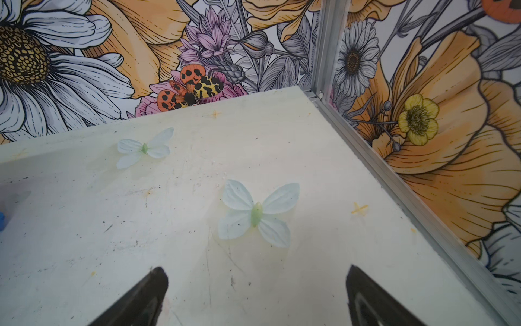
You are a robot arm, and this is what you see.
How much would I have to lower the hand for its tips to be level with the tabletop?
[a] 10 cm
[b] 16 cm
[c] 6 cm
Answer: [a]
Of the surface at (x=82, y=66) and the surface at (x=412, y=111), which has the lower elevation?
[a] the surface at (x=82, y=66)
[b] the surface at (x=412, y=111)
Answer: [b]
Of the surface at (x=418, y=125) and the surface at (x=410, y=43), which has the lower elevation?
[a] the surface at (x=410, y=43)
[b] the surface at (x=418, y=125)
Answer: [b]
